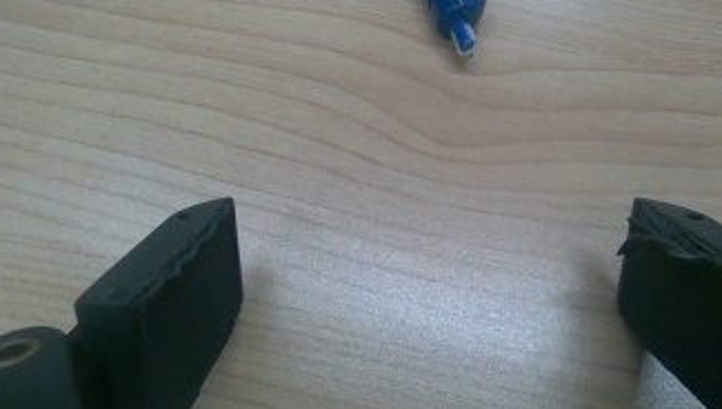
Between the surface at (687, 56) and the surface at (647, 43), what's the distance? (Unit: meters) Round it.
About 0.01 meters apart.
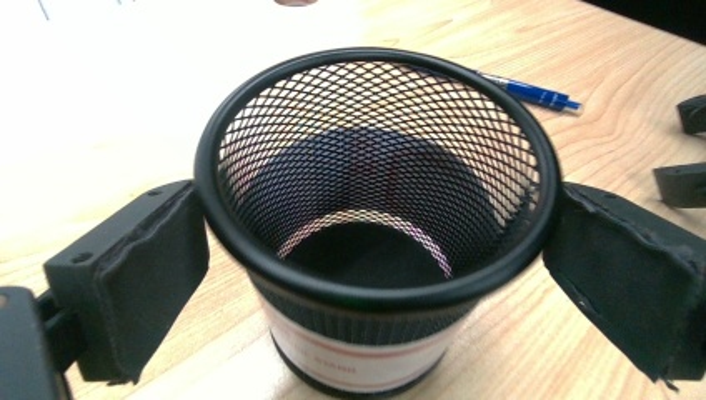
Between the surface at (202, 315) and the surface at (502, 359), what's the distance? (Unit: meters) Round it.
About 0.13 meters apart.
